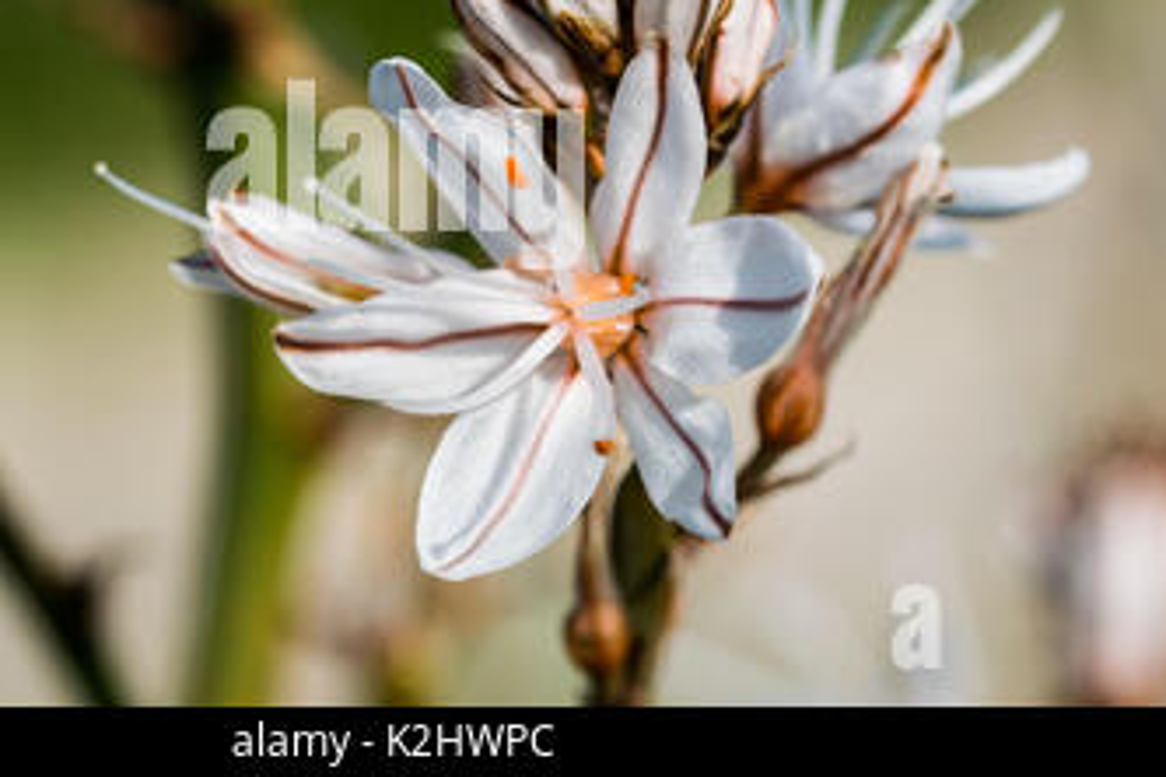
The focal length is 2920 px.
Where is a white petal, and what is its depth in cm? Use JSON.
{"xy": [418, 341], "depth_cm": 18.9}
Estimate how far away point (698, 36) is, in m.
0.19
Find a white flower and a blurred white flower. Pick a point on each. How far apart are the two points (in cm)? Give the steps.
White flower: pixel (533, 316), depth ≈ 19.2 cm
Blurred white flower: pixel (891, 89), depth ≈ 19.5 cm
Gap across the image ≈ 2.8 cm
Depth gap = 19.5 − 19.2 = 0.3 cm
Straight-line distance = √(gap across the image² + depth gap²) = √(2.8² + 0.3²) = 2.8 cm
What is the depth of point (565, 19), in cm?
18.9
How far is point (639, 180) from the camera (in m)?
0.19
